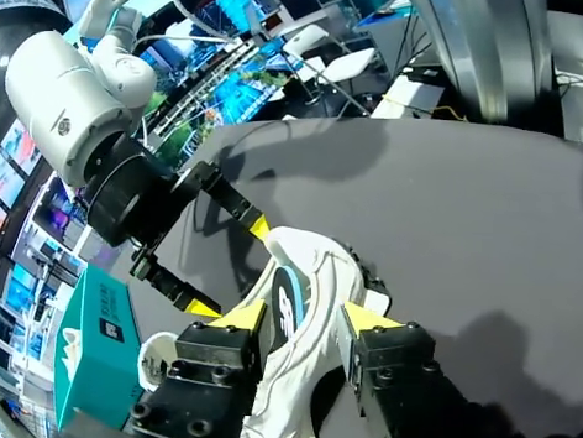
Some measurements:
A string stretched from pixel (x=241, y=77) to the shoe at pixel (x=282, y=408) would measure 109.0 inches.
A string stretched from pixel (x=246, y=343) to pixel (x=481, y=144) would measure 13.0 inches.
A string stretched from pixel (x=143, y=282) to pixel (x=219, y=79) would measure 91.4 inches.
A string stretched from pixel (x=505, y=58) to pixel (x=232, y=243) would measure 26.7 inches.
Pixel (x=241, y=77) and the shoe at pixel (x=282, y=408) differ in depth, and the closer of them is the shoe at pixel (x=282, y=408).
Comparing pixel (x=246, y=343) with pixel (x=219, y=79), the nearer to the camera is pixel (x=246, y=343).
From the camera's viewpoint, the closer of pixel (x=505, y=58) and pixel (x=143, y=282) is pixel (x=505, y=58).
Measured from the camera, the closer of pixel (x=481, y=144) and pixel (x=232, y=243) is pixel (x=481, y=144).
